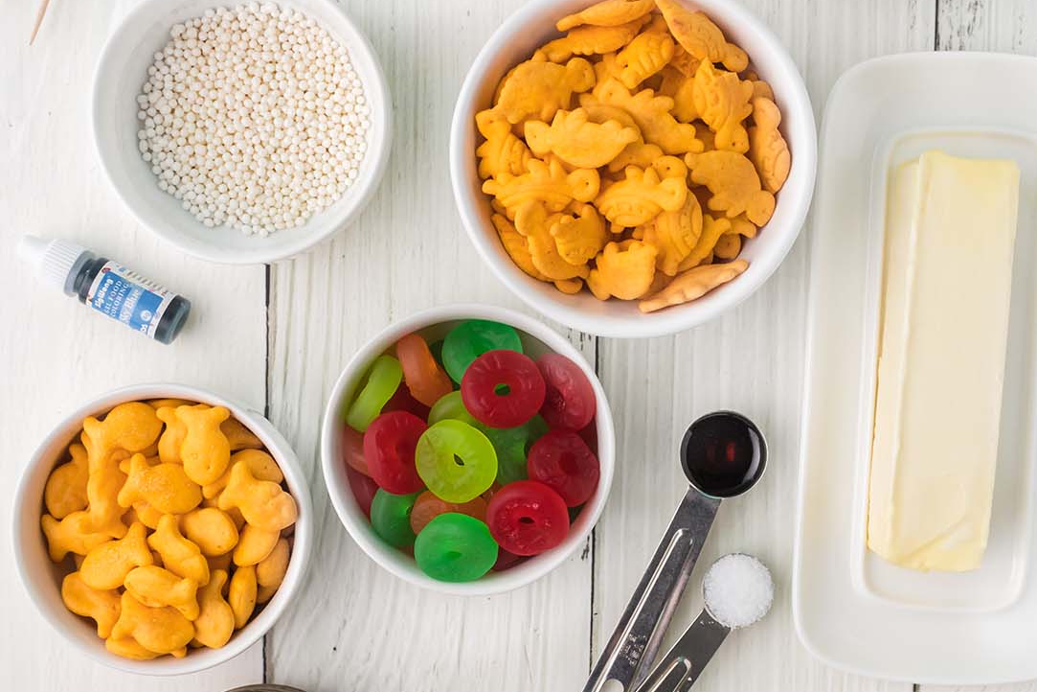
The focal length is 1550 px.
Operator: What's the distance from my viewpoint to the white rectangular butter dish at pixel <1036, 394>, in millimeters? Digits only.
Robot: 476
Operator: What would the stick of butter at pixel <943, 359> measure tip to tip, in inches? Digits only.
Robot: 4.8
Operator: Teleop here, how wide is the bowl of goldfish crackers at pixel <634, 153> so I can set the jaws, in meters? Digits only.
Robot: 0.103
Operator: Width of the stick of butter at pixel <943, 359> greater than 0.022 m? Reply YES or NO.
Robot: YES.
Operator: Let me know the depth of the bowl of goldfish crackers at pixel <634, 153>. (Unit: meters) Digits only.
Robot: 0.431
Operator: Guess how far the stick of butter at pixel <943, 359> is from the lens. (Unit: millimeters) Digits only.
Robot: 455
